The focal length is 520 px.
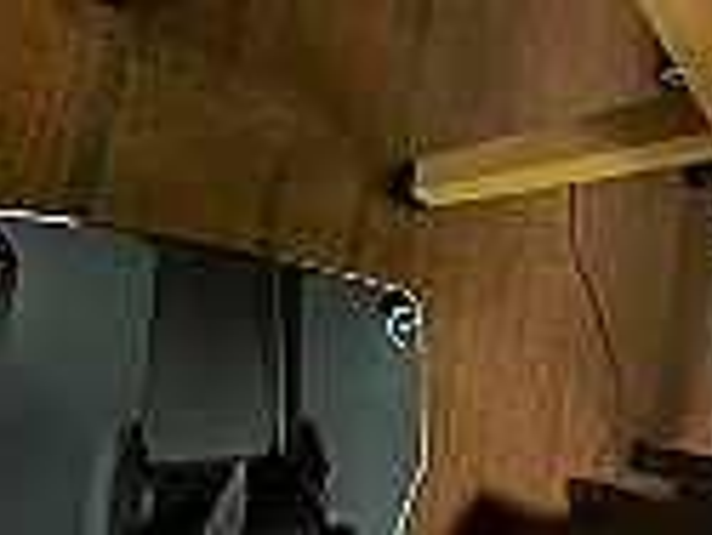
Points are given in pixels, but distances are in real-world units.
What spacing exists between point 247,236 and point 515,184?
0.488 m

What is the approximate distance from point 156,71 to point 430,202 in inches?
22.82

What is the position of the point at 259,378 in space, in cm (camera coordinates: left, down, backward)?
(11.5, 13.2, -60.5)

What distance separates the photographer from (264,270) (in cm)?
64.6

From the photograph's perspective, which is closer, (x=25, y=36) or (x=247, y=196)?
(x=25, y=36)

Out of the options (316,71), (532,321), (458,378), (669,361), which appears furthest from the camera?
(669,361)

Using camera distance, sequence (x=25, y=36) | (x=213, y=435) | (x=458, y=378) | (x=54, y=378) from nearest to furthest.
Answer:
(x=54, y=378) → (x=213, y=435) → (x=25, y=36) → (x=458, y=378)

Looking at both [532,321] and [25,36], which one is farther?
[532,321]

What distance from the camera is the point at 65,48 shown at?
701mm

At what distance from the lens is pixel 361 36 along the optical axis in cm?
109.0

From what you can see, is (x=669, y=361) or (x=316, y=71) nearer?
(x=316, y=71)

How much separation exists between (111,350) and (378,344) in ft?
1.165

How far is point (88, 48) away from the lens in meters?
0.721

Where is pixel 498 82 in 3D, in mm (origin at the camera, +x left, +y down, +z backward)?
(-380, -499, -1421)

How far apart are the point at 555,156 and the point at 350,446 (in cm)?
57.1

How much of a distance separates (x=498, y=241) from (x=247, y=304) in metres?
0.960

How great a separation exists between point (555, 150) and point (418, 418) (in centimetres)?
49.1

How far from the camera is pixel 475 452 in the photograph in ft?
4.424

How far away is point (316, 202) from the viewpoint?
1.002 m

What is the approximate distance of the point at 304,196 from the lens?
0.983 metres

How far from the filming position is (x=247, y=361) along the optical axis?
0.598 meters

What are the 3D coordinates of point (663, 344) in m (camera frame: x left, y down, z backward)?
(-1.269, 0.320, -2.241)

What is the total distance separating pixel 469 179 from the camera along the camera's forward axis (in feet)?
3.228
